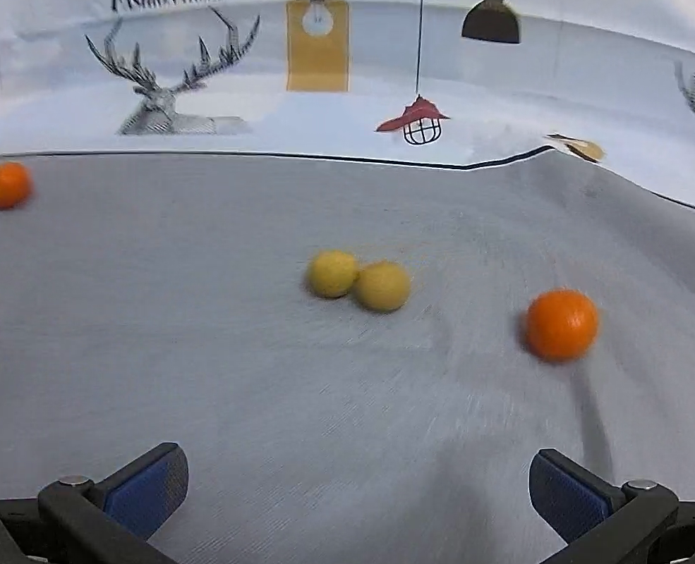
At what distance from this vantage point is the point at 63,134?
430mm

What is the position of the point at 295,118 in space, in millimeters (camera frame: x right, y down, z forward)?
(-46, -144, 449)

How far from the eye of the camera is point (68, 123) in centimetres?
44.6

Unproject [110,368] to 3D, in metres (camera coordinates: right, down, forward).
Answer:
(-0.108, 0.038, 0.222)

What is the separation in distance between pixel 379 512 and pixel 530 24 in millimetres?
448

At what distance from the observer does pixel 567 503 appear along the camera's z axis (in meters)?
0.103

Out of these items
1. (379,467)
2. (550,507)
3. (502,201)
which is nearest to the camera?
(550,507)

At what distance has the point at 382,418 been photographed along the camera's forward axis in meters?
0.209

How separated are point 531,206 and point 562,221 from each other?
2.5 cm

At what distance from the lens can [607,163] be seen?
1.301 feet

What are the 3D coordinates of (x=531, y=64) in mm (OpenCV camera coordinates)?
(173, -210, 454)

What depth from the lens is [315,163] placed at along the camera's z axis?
0.386 meters

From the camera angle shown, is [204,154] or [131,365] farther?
[204,154]

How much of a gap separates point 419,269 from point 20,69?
51.3 cm

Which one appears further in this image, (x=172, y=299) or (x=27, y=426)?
(x=172, y=299)

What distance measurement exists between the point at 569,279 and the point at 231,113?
1.072 feet

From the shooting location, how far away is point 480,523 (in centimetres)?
16.9

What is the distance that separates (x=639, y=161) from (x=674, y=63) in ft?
0.421

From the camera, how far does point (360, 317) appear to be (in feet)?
0.845

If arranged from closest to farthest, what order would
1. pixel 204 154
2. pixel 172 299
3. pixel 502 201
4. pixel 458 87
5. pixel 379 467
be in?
pixel 379 467, pixel 172 299, pixel 502 201, pixel 204 154, pixel 458 87

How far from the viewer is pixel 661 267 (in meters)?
0.297

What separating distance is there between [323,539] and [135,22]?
511 millimetres

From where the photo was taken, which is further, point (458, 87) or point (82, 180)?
point (458, 87)
